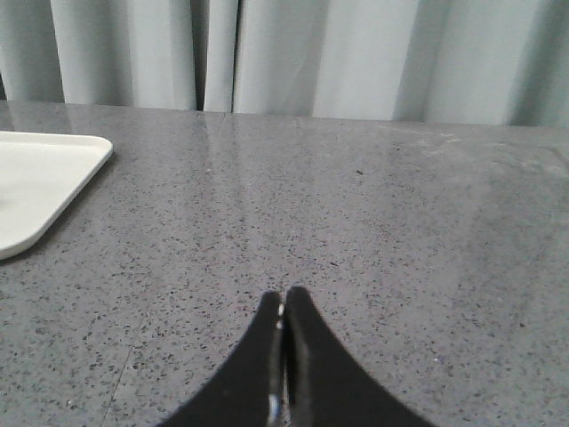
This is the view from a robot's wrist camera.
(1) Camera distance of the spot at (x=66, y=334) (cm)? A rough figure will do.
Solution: 25 cm.
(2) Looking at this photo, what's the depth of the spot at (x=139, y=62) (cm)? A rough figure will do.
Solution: 61 cm.
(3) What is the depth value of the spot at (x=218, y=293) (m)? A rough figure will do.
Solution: 0.29 m.
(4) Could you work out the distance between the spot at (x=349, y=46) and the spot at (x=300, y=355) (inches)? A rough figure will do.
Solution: 23 in.
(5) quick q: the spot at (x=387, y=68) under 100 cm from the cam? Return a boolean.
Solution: True
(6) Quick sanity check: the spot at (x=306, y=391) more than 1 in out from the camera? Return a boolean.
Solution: True
